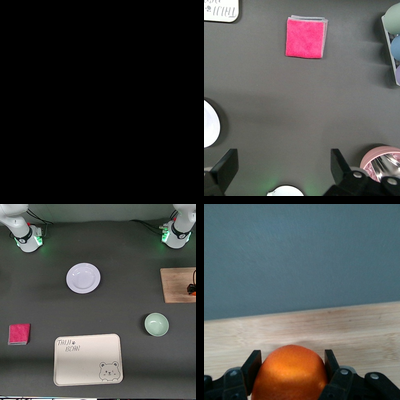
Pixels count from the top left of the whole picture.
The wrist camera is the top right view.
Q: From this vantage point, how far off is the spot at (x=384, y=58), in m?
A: Its depth is about 0.514 meters.
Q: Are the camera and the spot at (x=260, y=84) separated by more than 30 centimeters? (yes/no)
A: yes
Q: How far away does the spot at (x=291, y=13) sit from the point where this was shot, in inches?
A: Maybe 19.4 inches.
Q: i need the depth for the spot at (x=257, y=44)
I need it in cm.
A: It's 52.2 centimeters away.
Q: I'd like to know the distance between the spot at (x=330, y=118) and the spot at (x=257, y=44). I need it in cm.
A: It's about 36.1 centimeters.
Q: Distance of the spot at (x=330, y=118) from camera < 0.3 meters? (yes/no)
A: no
